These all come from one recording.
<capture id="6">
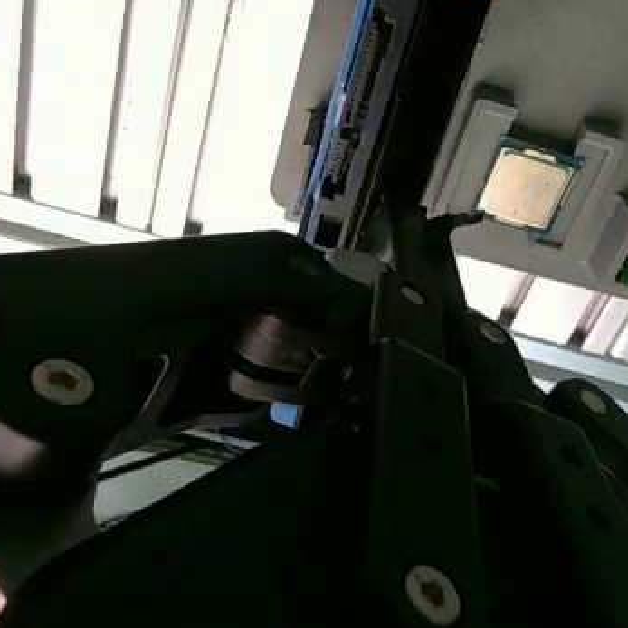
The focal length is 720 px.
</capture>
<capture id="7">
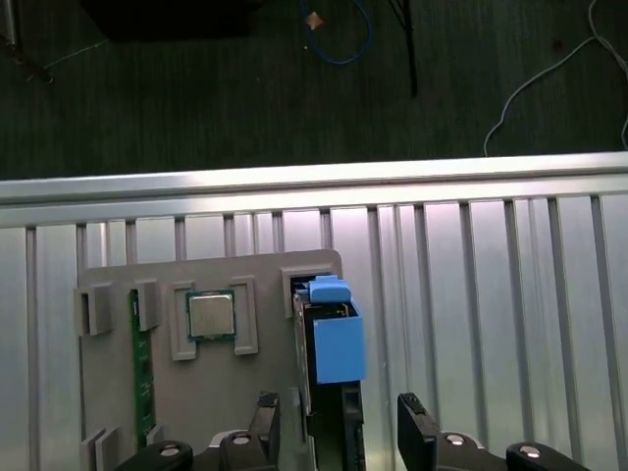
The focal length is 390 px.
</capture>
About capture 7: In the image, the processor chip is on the left.
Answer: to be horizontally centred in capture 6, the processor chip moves left.
